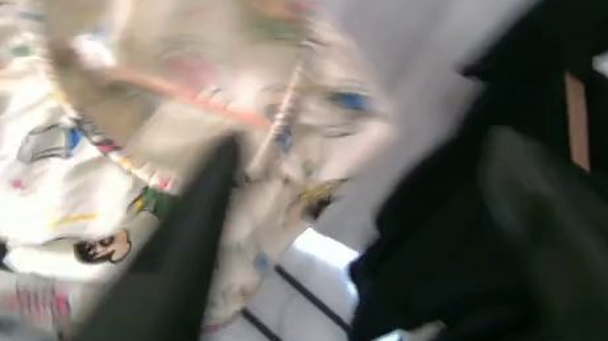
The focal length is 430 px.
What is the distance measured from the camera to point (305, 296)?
112.3 centimetres

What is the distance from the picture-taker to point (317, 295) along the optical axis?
113.3 cm

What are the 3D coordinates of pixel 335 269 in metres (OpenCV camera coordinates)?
(0.090, 0.270, 1.180)

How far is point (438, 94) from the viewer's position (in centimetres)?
78.5

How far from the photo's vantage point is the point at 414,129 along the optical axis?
33.70 inches

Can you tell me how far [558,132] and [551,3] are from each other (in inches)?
6.13

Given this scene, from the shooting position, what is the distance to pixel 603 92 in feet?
1.17

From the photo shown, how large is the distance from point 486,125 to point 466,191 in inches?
3.53

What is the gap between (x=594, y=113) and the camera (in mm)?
363

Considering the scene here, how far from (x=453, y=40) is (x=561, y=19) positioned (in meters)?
0.31

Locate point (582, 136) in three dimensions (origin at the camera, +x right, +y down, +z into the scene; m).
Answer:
(0.258, -0.031, 0.372)

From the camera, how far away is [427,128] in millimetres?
836

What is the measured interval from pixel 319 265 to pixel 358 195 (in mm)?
253

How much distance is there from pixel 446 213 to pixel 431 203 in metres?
0.05

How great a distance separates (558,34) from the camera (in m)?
0.42

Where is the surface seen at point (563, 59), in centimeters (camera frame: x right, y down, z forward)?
(26.1, -11.1, 40.2)

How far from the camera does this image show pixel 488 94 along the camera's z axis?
54.3 centimetres
